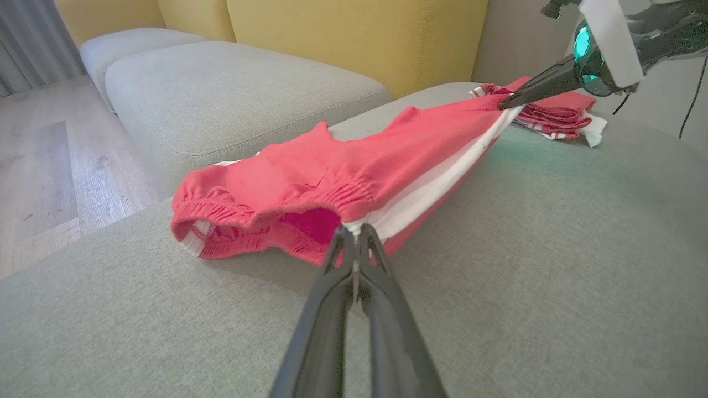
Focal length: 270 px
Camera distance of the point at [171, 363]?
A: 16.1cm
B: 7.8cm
A: 16.1cm
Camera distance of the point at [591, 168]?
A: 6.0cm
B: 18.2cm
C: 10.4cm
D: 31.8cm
D: 31.8cm
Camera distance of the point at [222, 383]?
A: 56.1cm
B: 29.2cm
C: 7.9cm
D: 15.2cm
D: 15.2cm
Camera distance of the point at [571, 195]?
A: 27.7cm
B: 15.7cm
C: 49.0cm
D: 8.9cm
A: 27.7cm
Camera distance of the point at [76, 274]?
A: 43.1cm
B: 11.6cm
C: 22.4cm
C: 22.4cm
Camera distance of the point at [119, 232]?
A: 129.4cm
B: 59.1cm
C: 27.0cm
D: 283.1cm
C: 27.0cm
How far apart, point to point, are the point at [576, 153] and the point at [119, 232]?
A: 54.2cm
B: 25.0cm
A: 54.2cm
